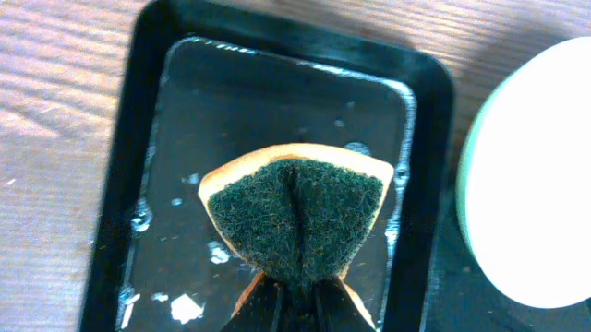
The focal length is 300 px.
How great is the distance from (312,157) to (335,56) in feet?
0.437

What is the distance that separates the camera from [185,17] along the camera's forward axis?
0.173m

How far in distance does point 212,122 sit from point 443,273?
19.5 cm

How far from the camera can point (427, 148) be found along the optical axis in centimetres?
20.1

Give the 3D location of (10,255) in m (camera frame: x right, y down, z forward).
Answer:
(-0.170, 0.053, 0.176)

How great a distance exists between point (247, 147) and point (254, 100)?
0.101 feet

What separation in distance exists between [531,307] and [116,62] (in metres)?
0.348

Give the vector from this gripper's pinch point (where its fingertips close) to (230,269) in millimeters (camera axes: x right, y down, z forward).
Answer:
(-43, 33, 99)

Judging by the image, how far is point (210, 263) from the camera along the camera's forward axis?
0.631 feet

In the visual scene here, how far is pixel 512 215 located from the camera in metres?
0.222

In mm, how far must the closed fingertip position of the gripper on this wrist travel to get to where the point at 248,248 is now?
23

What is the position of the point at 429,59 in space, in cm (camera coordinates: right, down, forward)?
(7.9, -6.4, 17.8)

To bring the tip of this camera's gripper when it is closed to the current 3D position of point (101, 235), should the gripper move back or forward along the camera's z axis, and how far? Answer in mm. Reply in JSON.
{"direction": "forward", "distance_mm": 58}

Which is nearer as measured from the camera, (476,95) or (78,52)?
(78,52)

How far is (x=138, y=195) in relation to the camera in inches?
7.31

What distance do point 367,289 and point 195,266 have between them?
0.387ft

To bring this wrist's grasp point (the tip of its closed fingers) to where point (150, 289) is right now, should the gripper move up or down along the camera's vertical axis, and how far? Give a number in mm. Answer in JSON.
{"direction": "down", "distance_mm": 43}

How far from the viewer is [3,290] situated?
0.175 m

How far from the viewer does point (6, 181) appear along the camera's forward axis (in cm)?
17.6

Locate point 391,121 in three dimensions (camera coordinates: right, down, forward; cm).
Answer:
(6.6, -3.3, 21.4)

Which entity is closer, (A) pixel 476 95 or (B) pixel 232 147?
(B) pixel 232 147

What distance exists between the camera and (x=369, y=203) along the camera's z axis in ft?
0.267

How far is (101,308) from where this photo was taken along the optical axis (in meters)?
0.166

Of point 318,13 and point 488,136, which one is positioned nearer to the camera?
point 488,136

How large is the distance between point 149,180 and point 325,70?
0.136 metres
